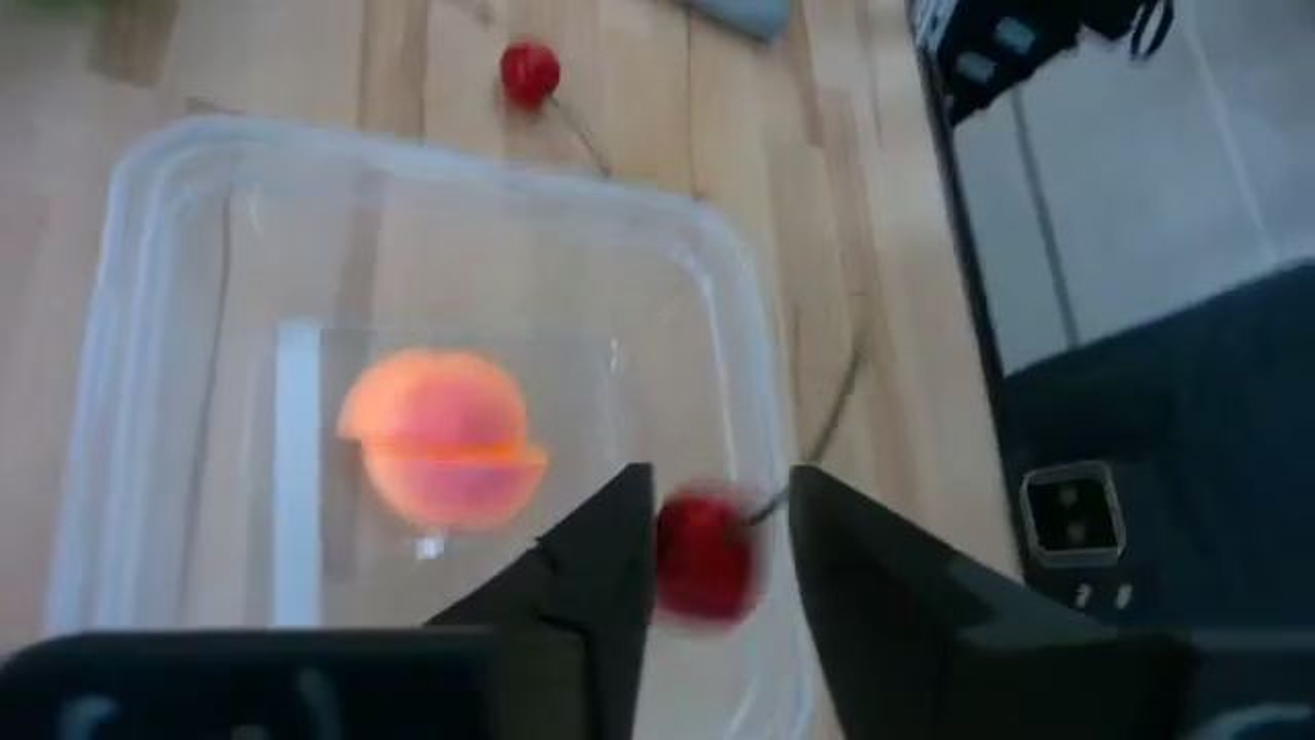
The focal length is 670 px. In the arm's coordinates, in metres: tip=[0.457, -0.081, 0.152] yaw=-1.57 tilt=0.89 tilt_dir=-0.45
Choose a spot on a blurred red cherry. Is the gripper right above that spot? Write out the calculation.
Blurred red cherry: at (705, 558)
Spot straight below the gripper: (724, 493)
Gap right in the picture: about -0.005 m
Gap up in the picture: about -0.011 m
Picture right, in the arm's axes = (cos(yaw), sin(yaw)) = (cos(-1.57), sin(-1.57)) = (0.001, -1.000)
Picture up, in the arm's axes = (-sin(yaw), cos(yaw)) = (1.000, 0.001)
Move = gap right * picture right + gap up * picture up = -0.005 * (0.001, -1.000) + (-0.011) * (1.000, 0.001) = (-0.011, 0.005) m
Target = tip + move = (0.457, -0.081) + (-0.011, 0.005) = (0.446, -0.076) m
Length of the move = sqrt((-0.011)^2 + 0.005^2) = 0.012 m
Lined up (within 0.02 m)? 0.012 < 0.02, so yes
